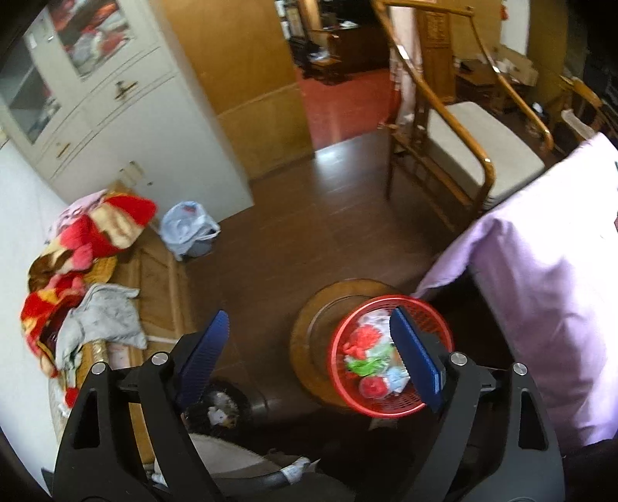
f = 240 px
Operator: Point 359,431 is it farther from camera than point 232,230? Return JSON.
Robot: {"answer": false}
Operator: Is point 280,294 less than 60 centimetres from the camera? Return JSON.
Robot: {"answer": false}
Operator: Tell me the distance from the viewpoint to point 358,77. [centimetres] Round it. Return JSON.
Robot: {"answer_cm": 238}
